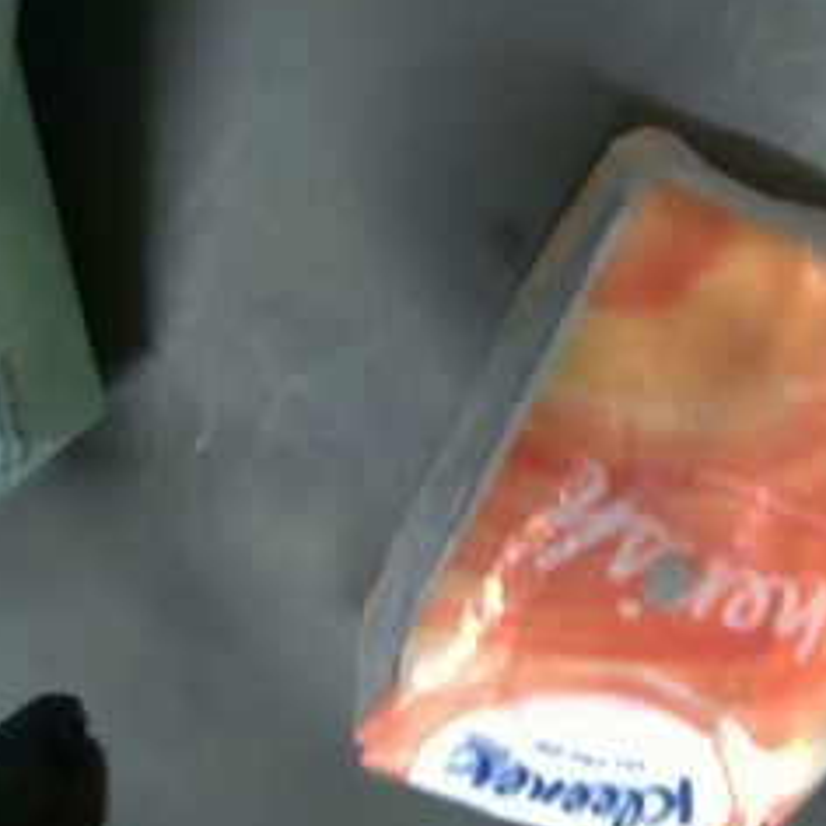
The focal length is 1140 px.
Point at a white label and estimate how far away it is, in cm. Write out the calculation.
Position in the image: (596, 768)
Edge pixels: (441, 729), (733, 802)
Apparent size = sqrt((733 - 441)^2 + (802 - 729)^2) = 301 px
Real size: about 3.1 cm
Distance = focal length * real size / apparent size = 1140 * 3.1 / 301 = 11.7 cm
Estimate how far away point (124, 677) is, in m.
0.161
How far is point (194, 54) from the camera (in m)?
0.128
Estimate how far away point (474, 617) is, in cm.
11.2
